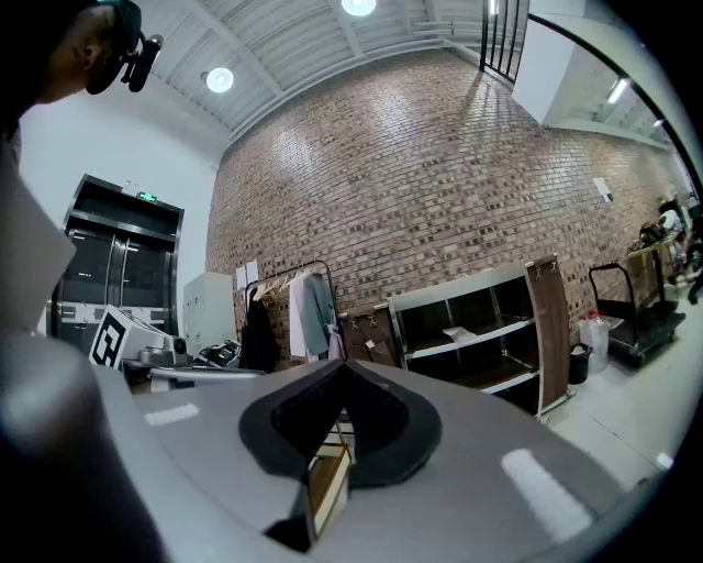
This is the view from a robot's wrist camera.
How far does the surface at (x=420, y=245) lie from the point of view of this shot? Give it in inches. approximately 50.6 inches
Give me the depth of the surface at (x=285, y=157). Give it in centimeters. approximately 199.7 centimeters
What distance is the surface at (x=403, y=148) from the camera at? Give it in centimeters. approximately 141.0 centimeters
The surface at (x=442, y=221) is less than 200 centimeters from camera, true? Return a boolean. true
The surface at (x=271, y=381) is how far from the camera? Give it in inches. approximately 2.9 inches
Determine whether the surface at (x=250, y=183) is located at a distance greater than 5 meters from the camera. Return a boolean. false
